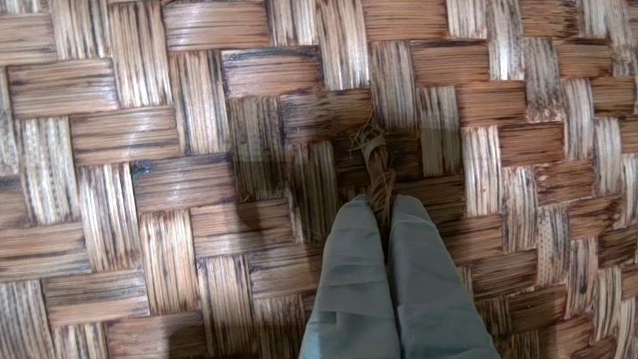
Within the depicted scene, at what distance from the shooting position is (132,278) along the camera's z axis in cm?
14.5

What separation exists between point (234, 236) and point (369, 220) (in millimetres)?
42

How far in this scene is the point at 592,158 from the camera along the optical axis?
17.1 cm

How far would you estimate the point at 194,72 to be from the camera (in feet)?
0.469

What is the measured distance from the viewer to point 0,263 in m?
0.139

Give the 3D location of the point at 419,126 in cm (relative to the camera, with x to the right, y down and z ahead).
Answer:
(3.2, -1.7, 16.1)

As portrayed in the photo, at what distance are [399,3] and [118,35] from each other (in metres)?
0.082

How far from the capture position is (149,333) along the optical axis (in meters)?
0.147

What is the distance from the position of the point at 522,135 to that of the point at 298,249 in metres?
0.087

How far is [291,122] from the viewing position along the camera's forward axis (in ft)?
0.492

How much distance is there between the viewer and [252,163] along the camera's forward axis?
14.8 centimetres

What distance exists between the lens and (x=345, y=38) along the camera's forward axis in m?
0.154

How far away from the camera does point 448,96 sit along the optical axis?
165mm

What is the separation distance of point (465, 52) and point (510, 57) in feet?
0.055

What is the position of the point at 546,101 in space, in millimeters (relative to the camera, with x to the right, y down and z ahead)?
(79, -27, 173)

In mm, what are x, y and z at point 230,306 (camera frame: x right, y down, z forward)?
(-27, 39, 149)

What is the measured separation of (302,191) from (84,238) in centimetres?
6.3

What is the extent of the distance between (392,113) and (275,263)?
0.194 ft
